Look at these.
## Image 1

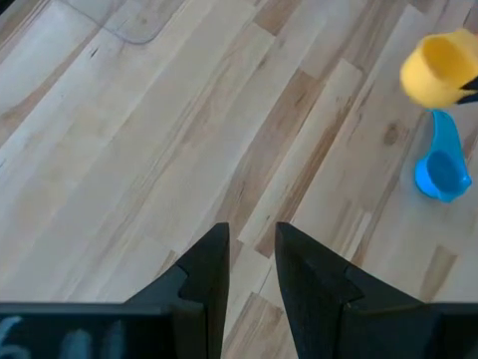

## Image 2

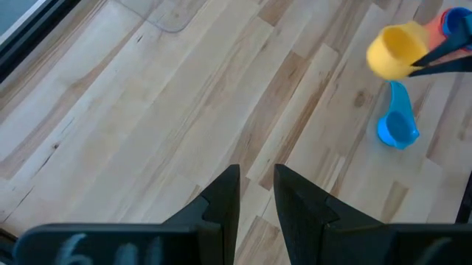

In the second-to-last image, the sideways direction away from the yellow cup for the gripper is left.
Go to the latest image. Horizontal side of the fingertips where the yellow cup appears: right
